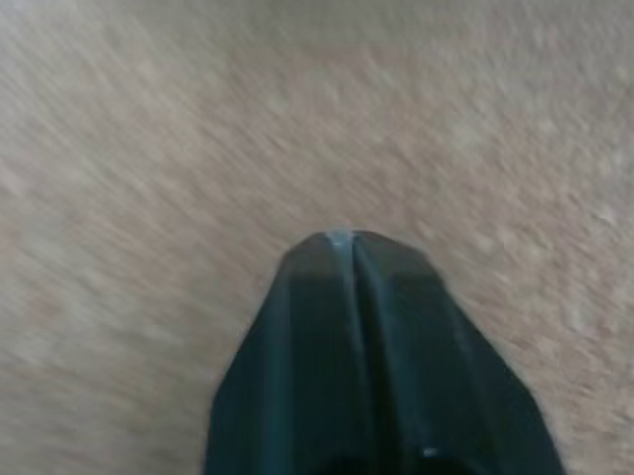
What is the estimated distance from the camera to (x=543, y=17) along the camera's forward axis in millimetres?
147

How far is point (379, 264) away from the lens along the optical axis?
8.4cm

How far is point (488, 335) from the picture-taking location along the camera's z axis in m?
0.105

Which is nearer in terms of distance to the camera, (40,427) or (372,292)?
(372,292)

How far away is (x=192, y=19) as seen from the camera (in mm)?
152

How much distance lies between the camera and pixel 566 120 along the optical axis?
12.9 cm

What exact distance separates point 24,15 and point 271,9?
6.2cm

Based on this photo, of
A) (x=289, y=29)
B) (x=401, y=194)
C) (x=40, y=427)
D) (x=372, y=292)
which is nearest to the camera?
(x=372, y=292)

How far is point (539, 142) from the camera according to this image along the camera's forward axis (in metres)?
0.126

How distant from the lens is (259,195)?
12.2 cm

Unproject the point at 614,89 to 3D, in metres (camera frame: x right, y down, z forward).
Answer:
(0.060, -0.030, 0.134)

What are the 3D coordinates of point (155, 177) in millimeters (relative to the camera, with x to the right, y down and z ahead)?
(-31, -12, 125)

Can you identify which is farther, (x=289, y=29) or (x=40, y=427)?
(x=289, y=29)

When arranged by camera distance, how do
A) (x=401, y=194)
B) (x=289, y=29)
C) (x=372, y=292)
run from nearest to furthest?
(x=372, y=292) → (x=401, y=194) → (x=289, y=29)

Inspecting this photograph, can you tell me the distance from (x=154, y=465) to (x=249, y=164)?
0.187ft

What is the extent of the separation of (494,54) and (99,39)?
9.0 centimetres

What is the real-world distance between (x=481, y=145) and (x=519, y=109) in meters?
0.013

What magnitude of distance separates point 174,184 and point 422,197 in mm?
47

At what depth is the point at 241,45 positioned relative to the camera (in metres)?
0.146

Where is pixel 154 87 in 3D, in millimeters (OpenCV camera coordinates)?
(-35, -33, 139)

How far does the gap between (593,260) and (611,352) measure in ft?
0.054

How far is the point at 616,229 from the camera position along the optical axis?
0.115 meters

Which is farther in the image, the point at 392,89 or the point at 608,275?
the point at 392,89
